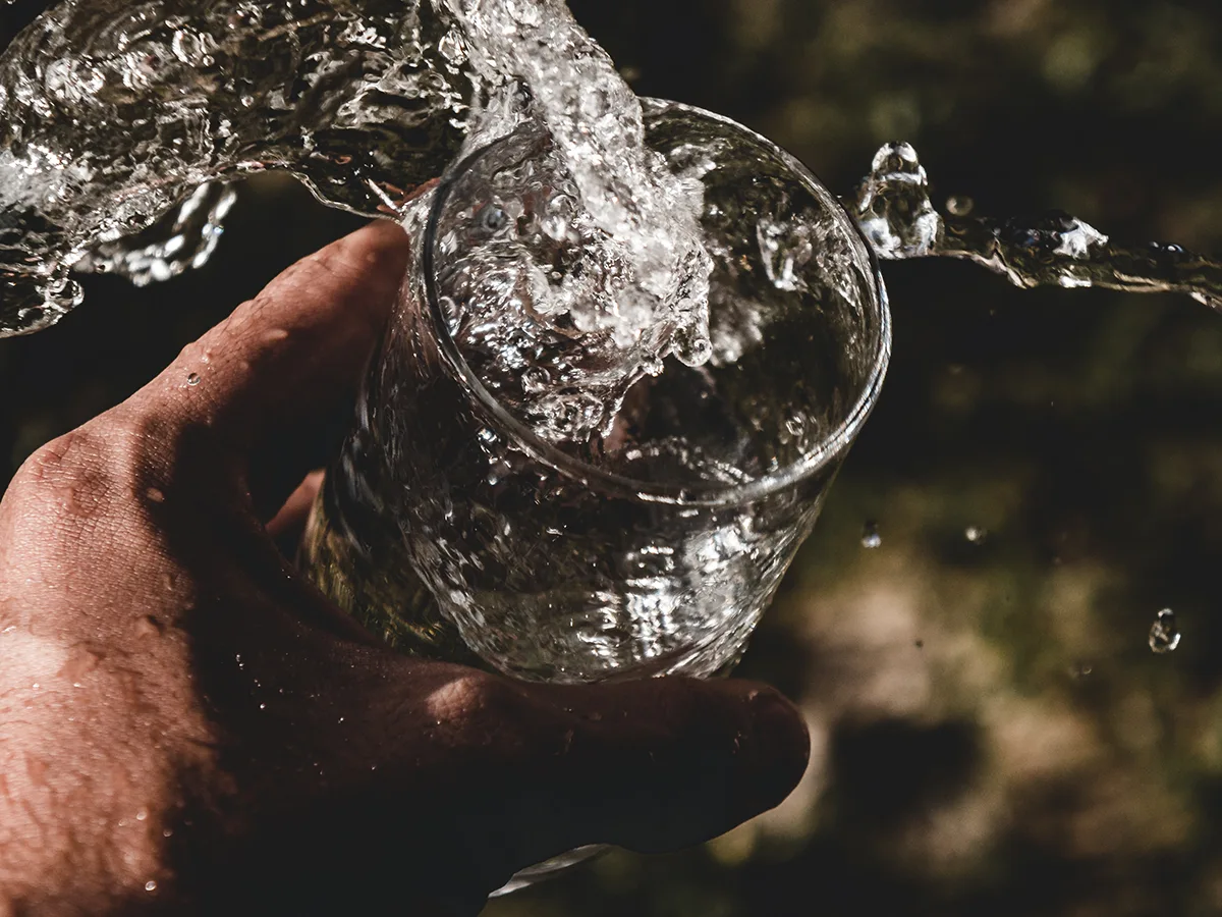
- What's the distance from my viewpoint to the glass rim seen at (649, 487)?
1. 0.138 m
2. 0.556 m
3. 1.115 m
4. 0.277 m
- 4
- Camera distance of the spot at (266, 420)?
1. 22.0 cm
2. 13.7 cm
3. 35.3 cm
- 3
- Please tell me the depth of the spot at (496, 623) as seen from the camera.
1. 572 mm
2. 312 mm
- 2
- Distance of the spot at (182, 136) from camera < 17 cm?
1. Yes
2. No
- 2
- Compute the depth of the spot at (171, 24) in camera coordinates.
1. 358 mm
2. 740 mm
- 1
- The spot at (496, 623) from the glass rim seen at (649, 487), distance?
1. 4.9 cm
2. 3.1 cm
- 1
